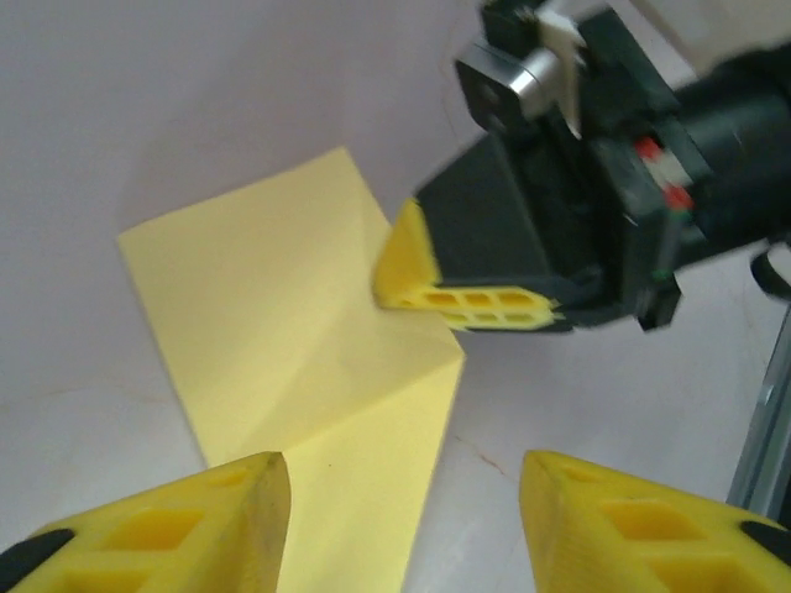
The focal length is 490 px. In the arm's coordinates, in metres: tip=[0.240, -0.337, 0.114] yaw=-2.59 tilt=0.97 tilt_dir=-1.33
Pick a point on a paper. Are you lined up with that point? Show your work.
Paper: pixel (284, 357)
Where the gripper would land if it went straight down: (305, 501)
Offset right in the picture ≈ -0.011 m
Offset up in the picture ≈ 0.049 m
Picture right, in the arm's axes = (cos(yaw), sin(yaw)) = (cos(-2.59), sin(-2.59)) = (-0.852, -0.524)
Picture up, in the arm's axes = (-sin(yaw), cos(yaw)) = (0.524, -0.852)
Move = offset right * picture right + offset up * picture up = -0.011 * (-0.852, -0.524) + 0.049 * (0.524, -0.852) = (0.035, -0.036) m
Goal = tip + move = (0.240, -0.337) + (0.035, -0.036) = (0.275, -0.373) m
Distance to move = sqrt(0.035^2 + (-0.036)^2) = 0.050 m
Lined up (within 0.02 m)? 0.050 >= 0.02, so no
